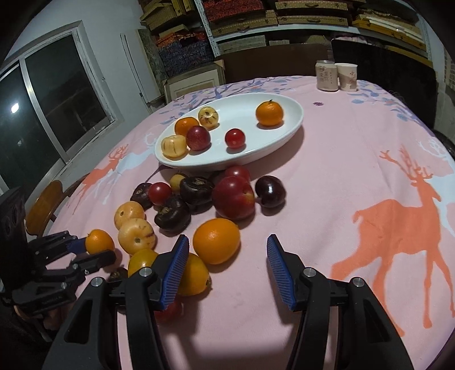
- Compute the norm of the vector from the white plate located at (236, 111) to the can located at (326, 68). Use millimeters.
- 294 millimeters
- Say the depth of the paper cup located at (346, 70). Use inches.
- 12.0 inches
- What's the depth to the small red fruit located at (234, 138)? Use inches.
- 8.9 inches
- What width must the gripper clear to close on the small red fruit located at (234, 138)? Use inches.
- 1.1 inches
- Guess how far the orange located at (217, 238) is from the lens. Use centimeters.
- 12.9 centimeters
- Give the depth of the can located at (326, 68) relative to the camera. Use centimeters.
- 32.5 centimeters
